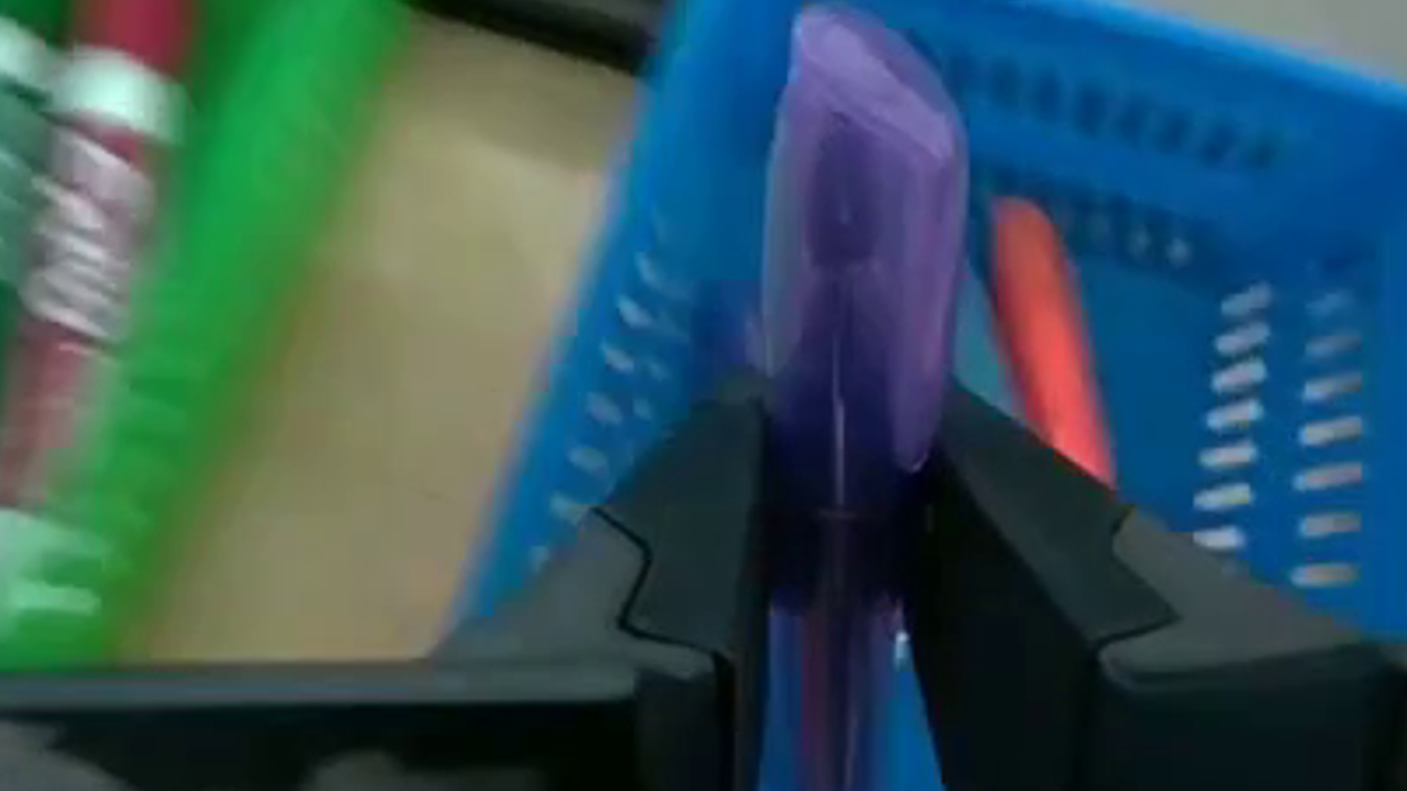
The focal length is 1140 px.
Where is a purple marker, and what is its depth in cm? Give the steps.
Location: (866, 155)
Edge pixels: (770, 428), (927, 440)
Size in pixels = sqrt((927 - 770)^2 + (440 - 428)^2) = 157 px
Real size: about 1.2 cm
Distance = focal length * real size / size in pixels = 1140 * 1.2 / 157 = 8.7 cm
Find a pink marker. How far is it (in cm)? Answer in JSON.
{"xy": [120, 103], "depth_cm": 19.3}
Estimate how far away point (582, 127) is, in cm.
21.9
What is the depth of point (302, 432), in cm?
19.3
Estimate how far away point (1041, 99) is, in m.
0.183
